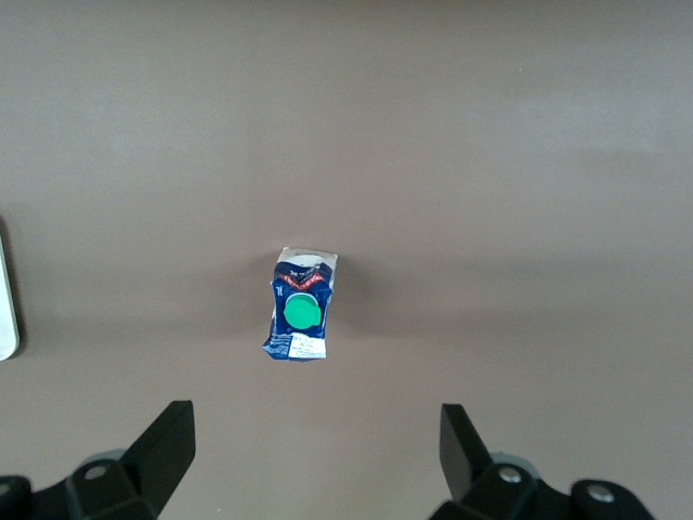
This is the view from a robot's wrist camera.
(1) how far away is point column 339, row 193 from point column 288, row 137
Answer in centimeters. Number only.
Solution: 9.9
(2) What depth would a depth sensor at the camera report for point column 288, row 137, in centimeters? Number only.
Solution: 54.7
(3) Please report the distance between the lens and point column 392, row 380. Answer in centimeters. Number only.
Solution: 62.0
